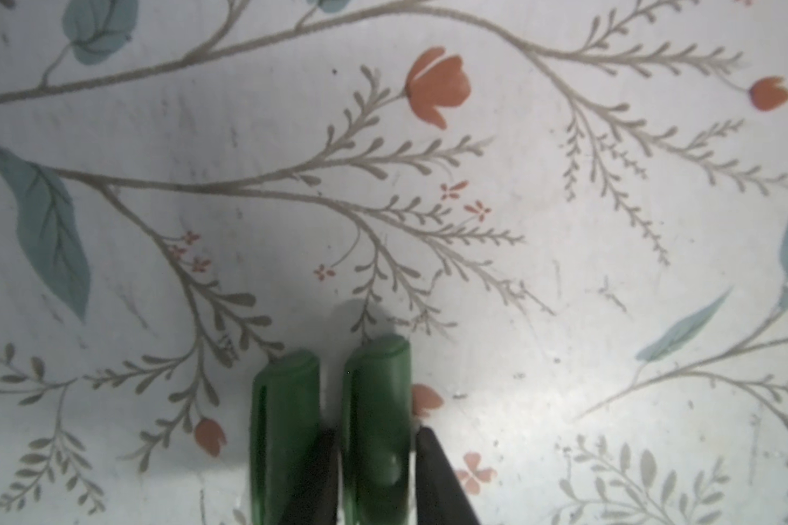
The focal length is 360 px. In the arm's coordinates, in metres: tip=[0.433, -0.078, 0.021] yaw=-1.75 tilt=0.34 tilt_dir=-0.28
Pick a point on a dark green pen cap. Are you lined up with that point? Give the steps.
Dark green pen cap: pixel (377, 401)
Spot straight below the gripper: (374, 447)
Error right in the picture ≈ 0.000 m
Error up in the picture ≈ 0.015 m
Picture right, in the arm's axes = (cos(yaw), sin(yaw)) = (cos(-1.75), sin(-1.75)) = (-0.178, -0.984)
Picture up, in the arm's axes = (-sin(yaw), cos(yaw)) = (0.984, -0.178)
Move = error right × picture right + error up × picture up = 0.000 × (-0.178, -0.984) + 0.015 × (0.984, -0.178) = (0.015, -0.003) m
Target = tip + move = (0.433, -0.078) + (0.015, -0.003) = (0.448, -0.081) m
Length of the move = √(0.015² + (-0.003)²) = 0.015 m
Lined up (within 0.02 m)? 0.015 < 0.02, so yes
